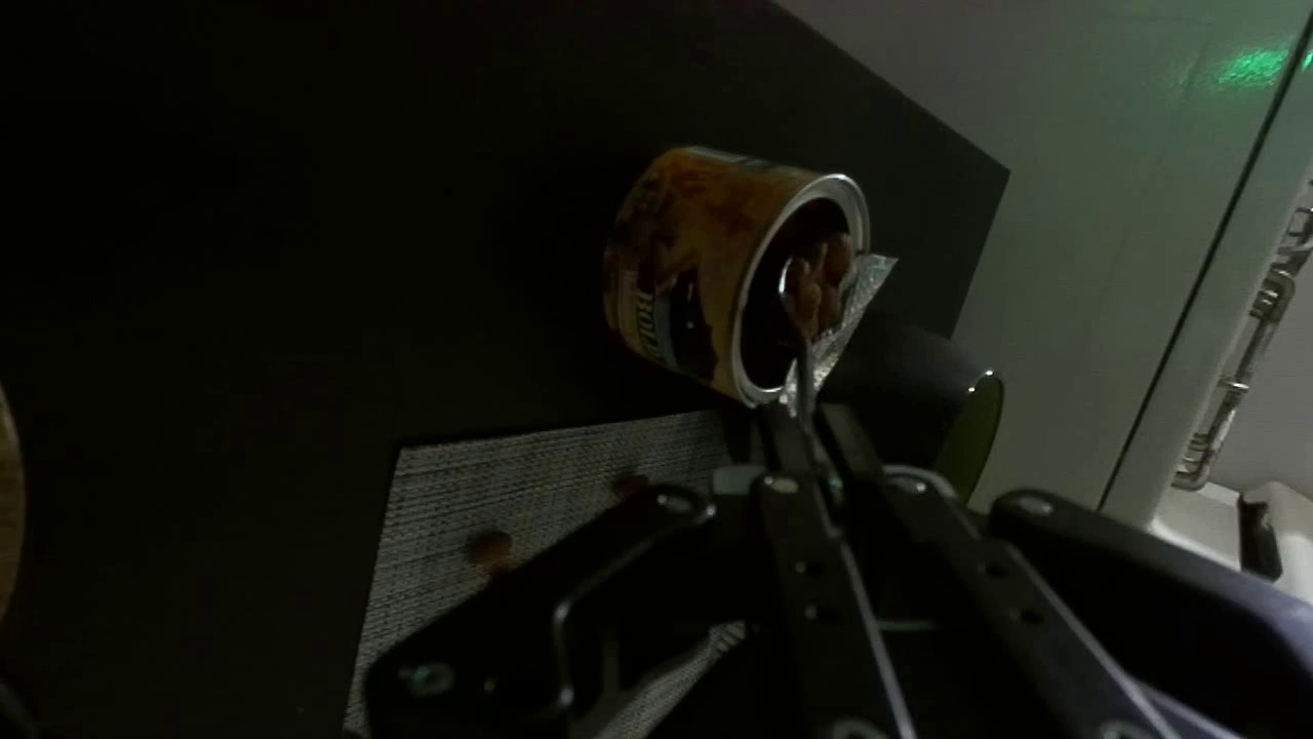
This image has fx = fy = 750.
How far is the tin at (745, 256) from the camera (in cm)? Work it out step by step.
Physical size: about 7.3 cm
Opposite edges: (688, 377), (788, 167)
Apparent size = sqrt((788 - 688)^2 + (377 - 167)^2) = 233 px
Depth = focal length * physical size / apparent size = 750 * 7.3 / 233 = 23.5 cm
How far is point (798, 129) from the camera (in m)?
0.332
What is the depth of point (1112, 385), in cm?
63.6
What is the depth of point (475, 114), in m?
0.207
